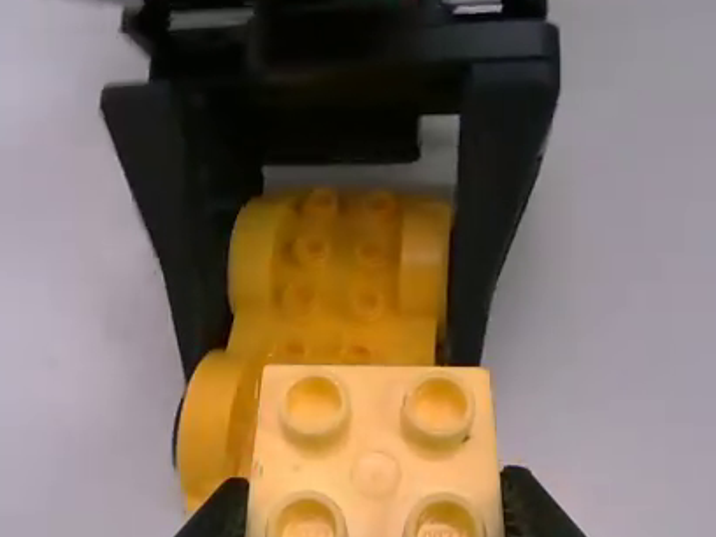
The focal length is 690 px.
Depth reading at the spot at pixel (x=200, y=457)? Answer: 14.8 cm.
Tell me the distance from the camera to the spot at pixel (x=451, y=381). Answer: 9.4 cm.
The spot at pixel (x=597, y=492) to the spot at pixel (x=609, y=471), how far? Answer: 0.6 cm.
